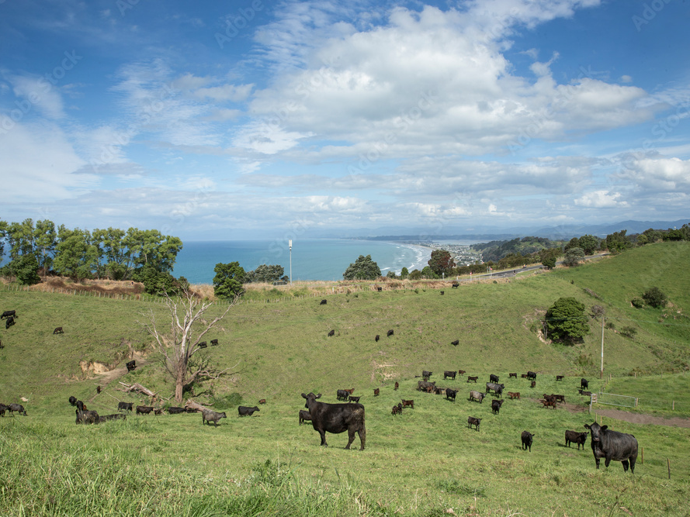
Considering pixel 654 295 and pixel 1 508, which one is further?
pixel 654 295

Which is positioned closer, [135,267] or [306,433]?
[306,433]

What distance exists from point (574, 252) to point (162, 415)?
84538mm

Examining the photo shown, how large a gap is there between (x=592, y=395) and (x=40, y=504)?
104ft

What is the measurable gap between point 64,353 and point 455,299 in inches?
1770

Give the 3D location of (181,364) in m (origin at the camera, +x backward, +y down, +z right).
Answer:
(-27.84, 8.09, -12.42)

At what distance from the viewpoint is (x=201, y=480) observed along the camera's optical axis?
5.31 m

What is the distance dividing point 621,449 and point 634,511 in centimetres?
658

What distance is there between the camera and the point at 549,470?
13659 millimetres

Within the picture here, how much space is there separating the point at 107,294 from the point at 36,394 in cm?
3036

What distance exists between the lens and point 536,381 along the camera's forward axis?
3383 centimetres

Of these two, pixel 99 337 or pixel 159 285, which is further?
pixel 159 285

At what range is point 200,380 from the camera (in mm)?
30313

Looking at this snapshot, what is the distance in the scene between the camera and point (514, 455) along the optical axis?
679 inches

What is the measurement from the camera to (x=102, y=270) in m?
65.5

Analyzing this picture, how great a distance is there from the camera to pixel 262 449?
13451mm

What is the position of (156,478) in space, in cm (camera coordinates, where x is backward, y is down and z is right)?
(-518, 312, -266)

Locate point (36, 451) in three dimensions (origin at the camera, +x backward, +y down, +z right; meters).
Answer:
(-5.76, 3.06, -4.86)

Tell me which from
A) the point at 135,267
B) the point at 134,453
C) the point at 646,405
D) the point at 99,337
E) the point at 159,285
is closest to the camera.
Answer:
the point at 134,453

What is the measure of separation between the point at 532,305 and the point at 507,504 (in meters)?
47.7

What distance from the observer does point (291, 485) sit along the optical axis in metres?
4.91

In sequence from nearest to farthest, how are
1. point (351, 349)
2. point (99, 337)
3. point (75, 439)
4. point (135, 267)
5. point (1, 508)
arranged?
1. point (1, 508)
2. point (75, 439)
3. point (99, 337)
4. point (351, 349)
5. point (135, 267)

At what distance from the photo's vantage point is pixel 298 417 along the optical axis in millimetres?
22506
